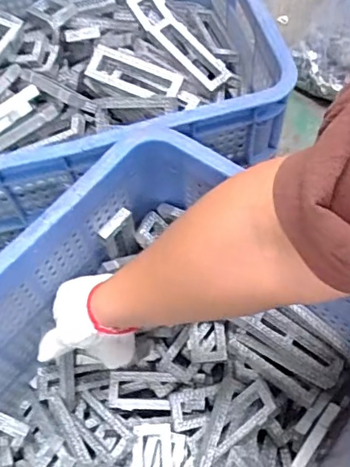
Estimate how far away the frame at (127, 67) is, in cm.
59.2
